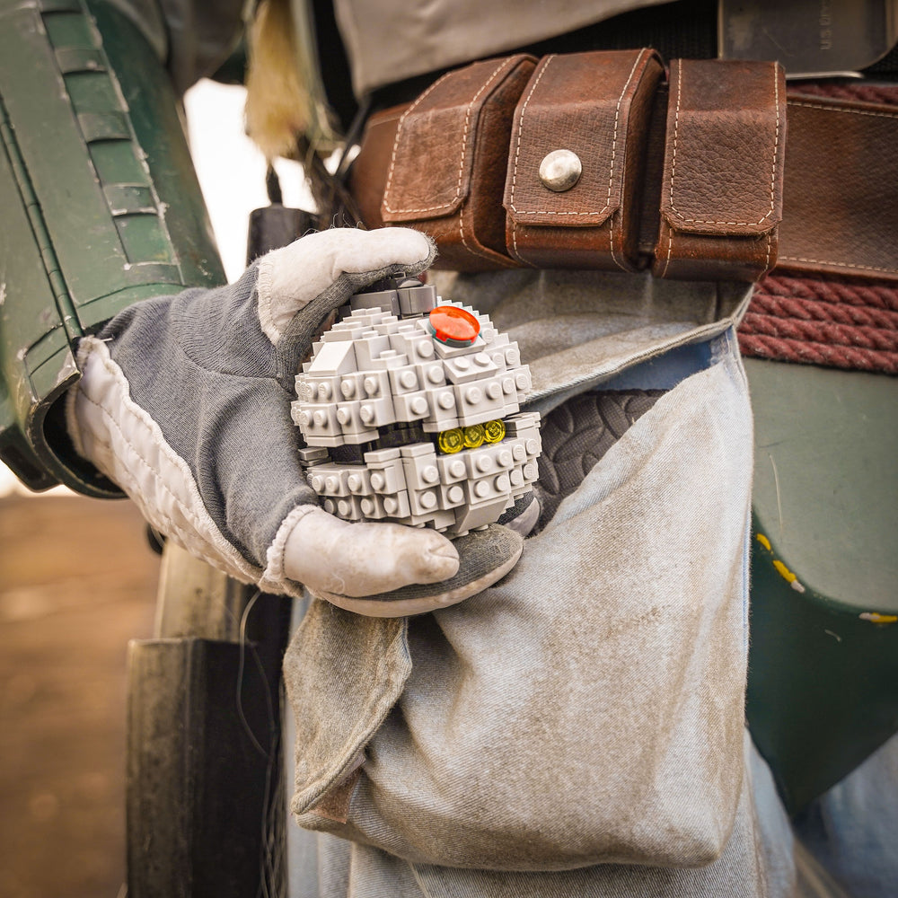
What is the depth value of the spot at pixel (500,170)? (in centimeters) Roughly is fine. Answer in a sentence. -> I'd say 43 cm.
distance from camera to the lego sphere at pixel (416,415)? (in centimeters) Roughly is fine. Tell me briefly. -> 34 cm.
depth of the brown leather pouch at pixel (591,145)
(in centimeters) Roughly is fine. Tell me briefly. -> About 41 cm from the camera.
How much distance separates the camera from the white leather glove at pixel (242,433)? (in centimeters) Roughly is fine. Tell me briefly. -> About 37 cm.
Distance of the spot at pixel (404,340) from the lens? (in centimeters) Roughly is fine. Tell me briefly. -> 35 cm, roughly.
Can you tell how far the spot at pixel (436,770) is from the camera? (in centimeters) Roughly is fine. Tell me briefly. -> Estimated at 37 cm.
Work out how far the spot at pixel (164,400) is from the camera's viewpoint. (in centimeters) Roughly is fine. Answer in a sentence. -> That's 40 cm.
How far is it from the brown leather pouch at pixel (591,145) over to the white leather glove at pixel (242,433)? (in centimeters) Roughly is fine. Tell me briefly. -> approx 16 cm
